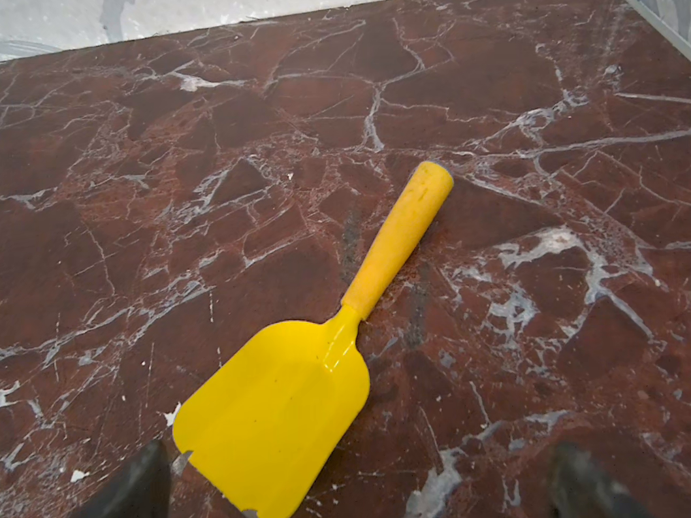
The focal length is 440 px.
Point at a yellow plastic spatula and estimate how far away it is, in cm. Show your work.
Location: (285, 409)
Edge pixels: (218, 489), (429, 161)
Size in the image = sqrt((429 - 218)^2 + (489 - 161)^2) = 390 px
Physical size: about 19.4 cm
Depth = focal length * physical size / size in the image = 440 * 19.4 / 390 = 21.9 cm
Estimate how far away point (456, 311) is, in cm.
25.0
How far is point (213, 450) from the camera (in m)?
0.199
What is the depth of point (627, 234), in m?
0.271
